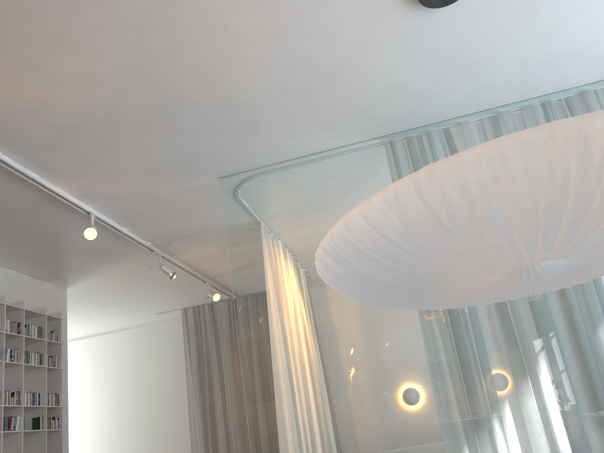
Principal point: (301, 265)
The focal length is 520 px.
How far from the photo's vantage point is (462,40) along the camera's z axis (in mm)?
2610

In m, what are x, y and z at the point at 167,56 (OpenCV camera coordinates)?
(-0.62, -0.97, 2.40)

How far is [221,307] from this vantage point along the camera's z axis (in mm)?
6481

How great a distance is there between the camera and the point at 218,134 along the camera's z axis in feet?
10.1

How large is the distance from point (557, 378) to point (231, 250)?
6.69 ft

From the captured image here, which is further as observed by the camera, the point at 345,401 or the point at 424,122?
the point at 424,122

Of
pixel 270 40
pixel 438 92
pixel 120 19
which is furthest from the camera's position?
pixel 438 92

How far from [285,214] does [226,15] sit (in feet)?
4.52

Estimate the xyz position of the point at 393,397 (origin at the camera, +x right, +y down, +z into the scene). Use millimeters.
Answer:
(510, 739, 2918)

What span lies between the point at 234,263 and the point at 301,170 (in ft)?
2.46

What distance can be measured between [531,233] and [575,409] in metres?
1.74

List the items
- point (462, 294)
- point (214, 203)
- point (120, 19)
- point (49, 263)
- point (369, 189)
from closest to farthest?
point (462, 294), point (120, 19), point (369, 189), point (214, 203), point (49, 263)

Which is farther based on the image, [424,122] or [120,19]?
[424,122]

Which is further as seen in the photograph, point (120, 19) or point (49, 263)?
point (49, 263)

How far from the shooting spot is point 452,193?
1.29 meters

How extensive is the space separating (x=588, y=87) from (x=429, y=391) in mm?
2057

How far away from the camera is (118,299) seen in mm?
5849

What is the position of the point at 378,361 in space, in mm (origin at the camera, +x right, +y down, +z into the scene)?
(441, 547, 2988)

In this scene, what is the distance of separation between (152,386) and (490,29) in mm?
5807

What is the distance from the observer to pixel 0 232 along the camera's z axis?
3.85m

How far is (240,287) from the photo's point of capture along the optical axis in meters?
3.31

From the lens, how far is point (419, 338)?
2972 millimetres

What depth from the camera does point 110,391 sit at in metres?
6.92
